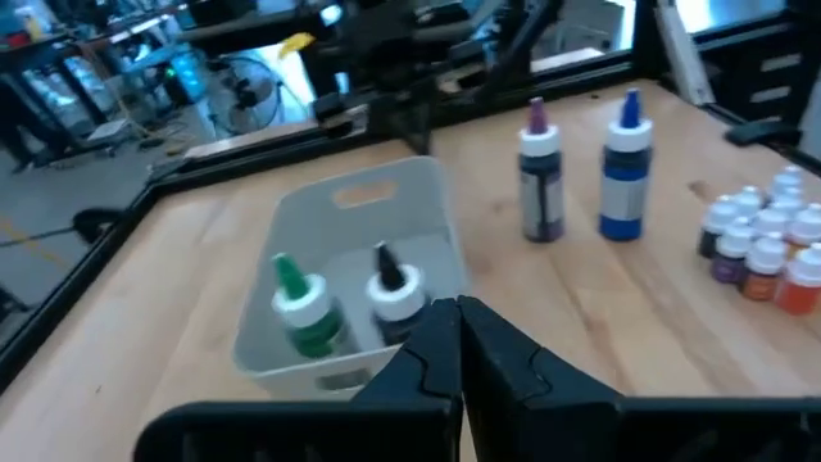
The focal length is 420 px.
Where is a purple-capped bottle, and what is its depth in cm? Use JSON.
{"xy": [539, 186], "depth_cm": 32.1}
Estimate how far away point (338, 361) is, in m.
0.20
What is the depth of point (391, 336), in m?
0.22
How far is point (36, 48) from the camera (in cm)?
326.2
